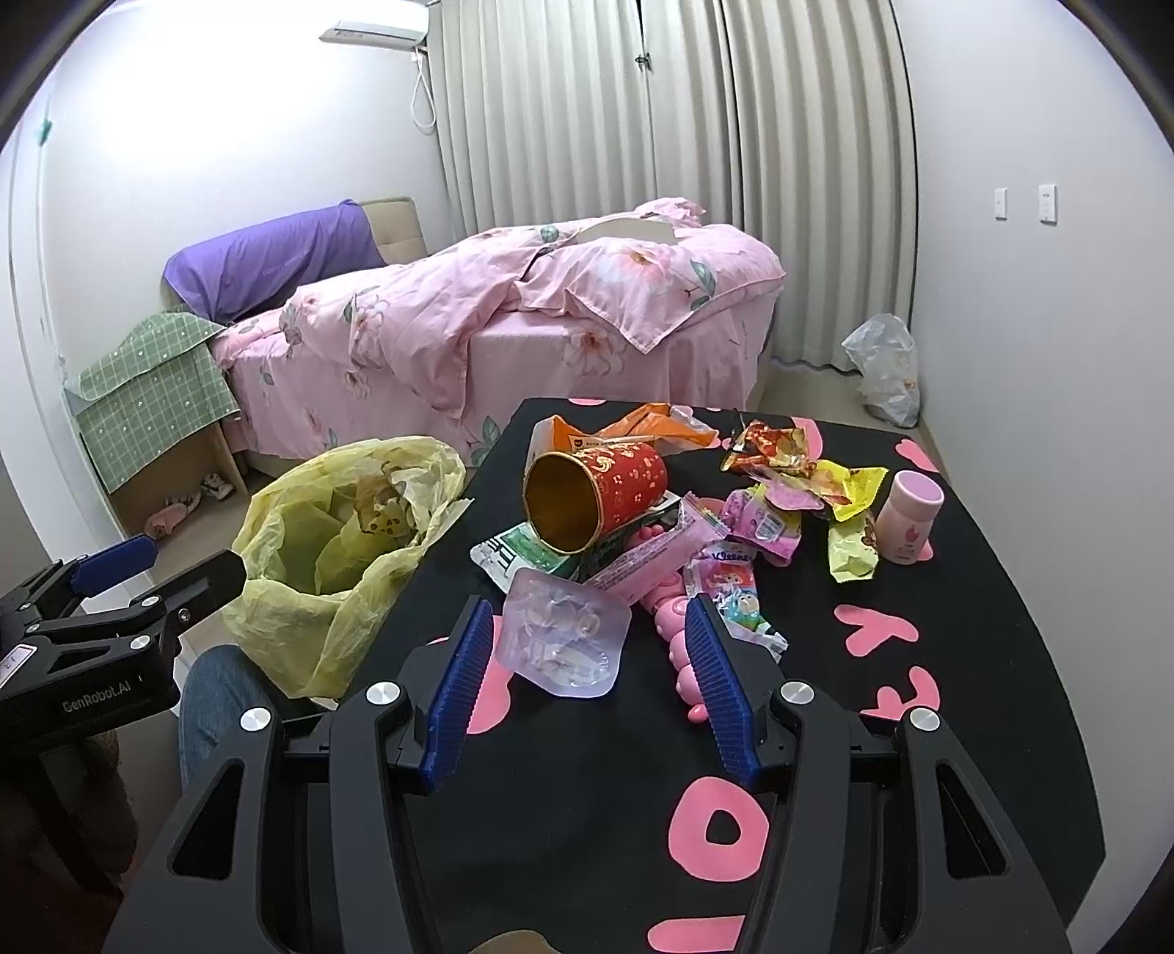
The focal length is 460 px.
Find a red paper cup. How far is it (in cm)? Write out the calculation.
Location: (580, 498)
Edges: (525, 506), (664, 491)
Size in the image = √((664 - 525)² + (506 - 491)²) = 140 px
Physical size ≈ 9.7 cm
Depth = focal length × physical size / size in the image = 460 × 9.7 / 140 = 31.9 cm
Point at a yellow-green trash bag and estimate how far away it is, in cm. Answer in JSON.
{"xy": [323, 581], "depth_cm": 44.7}
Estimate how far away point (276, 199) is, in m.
1.492
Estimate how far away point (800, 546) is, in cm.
34.8
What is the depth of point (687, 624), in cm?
12.0
